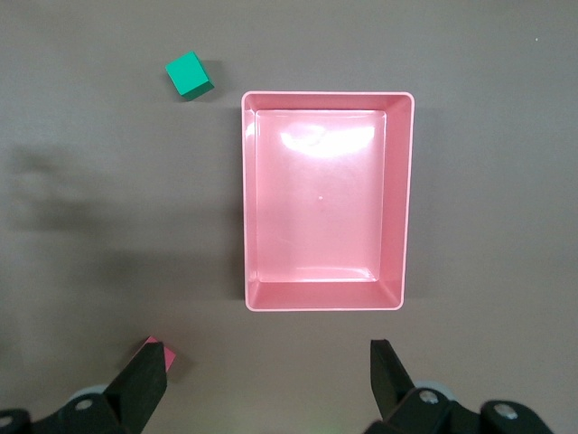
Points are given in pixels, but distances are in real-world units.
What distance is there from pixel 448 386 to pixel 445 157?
0.438 m

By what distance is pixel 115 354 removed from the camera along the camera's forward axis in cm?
64.9

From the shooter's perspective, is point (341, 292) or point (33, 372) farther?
point (33, 372)

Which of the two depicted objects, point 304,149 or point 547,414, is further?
point 547,414

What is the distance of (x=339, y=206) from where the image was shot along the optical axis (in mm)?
606

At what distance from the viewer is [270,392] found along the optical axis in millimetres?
668

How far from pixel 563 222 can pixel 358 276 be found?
377mm

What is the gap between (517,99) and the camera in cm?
57.9

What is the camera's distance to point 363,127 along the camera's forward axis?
58.3 centimetres

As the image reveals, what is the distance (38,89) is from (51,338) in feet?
1.446

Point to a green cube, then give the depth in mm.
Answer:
[191,74], 520 mm

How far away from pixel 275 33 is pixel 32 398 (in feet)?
2.617

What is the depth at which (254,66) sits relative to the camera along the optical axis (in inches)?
22.20

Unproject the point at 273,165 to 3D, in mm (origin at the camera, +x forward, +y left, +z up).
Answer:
(593, 31, 90)

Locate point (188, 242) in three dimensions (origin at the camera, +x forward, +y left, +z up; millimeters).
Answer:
(614, 181, -43)

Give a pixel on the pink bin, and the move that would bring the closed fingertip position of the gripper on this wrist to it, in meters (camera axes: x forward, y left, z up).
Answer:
(325, 202), offset (0.441, -0.070, 0.088)

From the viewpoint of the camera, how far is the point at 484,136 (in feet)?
1.932

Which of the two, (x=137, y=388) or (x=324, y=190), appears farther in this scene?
(x=324, y=190)

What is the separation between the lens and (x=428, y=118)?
58.3cm
